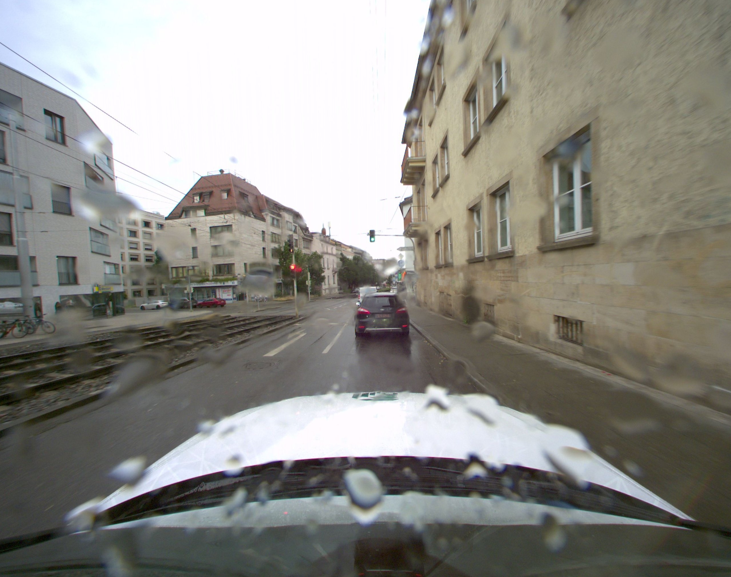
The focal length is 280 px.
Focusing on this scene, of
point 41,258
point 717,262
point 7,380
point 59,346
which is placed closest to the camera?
point 717,262

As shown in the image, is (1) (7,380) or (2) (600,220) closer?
(2) (600,220)

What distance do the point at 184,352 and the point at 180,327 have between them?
8.08 metres

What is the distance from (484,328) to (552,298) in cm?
350

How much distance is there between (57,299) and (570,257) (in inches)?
1313

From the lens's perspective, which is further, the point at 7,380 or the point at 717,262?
the point at 7,380

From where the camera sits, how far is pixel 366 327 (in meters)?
8.61

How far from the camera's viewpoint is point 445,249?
1325 cm

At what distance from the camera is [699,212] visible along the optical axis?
2.85 metres

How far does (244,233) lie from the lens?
47020 millimetres

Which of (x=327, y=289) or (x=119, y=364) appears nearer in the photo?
(x=119, y=364)

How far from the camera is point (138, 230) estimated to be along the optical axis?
66406 mm

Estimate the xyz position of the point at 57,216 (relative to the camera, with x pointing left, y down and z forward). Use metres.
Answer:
(24.79, -5.75, 22.88)

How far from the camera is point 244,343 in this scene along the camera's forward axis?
340 inches

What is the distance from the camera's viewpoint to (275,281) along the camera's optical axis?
54518mm

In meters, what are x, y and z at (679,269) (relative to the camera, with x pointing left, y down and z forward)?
(-3.53, -0.21, 3.05)

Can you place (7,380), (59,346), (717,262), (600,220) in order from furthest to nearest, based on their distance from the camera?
(59,346)
(7,380)
(600,220)
(717,262)

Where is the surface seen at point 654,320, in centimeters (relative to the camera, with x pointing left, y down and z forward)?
(-358, 39, 336)

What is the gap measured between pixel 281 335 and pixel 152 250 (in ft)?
257

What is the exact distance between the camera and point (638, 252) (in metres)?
3.53

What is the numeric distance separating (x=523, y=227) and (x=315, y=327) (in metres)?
8.73

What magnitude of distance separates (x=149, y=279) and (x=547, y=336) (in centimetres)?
8488

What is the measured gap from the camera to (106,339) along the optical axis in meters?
11.9
